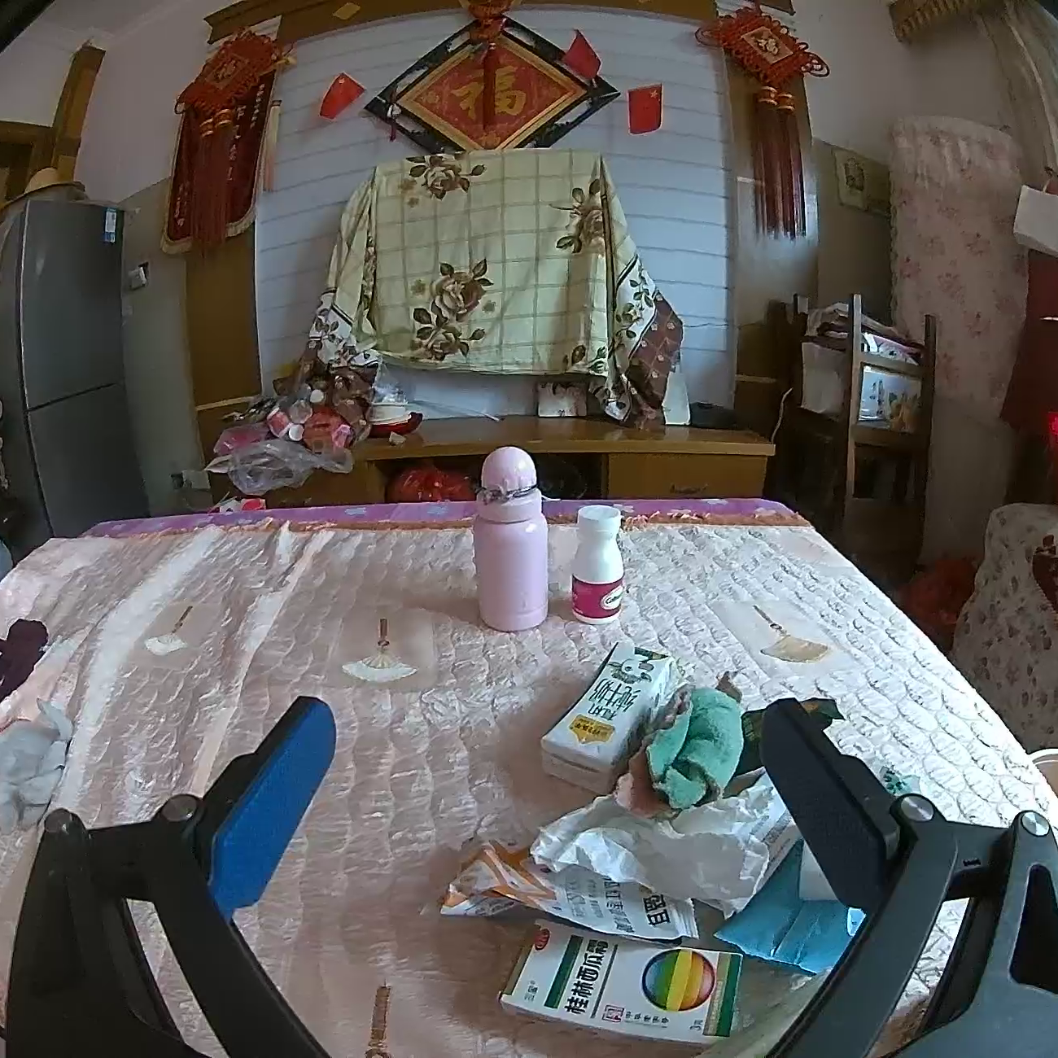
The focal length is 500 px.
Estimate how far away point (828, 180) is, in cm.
129.8
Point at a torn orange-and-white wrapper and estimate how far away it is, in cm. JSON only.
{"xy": [504, 882], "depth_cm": 19.4}
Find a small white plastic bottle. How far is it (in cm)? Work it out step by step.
Pixel: (596, 565)
Endpoints: (598, 504), (598, 622)
Span in pixels = 622 - 504 = 118 px
Physical span ≈ 11.3 cm
Depth = focal length × physical span / span in pixels = 500 × 11.3 / 118 = 47.9 cm
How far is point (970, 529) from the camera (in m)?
1.23
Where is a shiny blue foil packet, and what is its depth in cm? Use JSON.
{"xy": [788, 920], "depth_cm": 18.4}
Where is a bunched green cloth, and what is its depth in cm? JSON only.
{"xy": [694, 754], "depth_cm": 26.8}
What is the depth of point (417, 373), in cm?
160.1
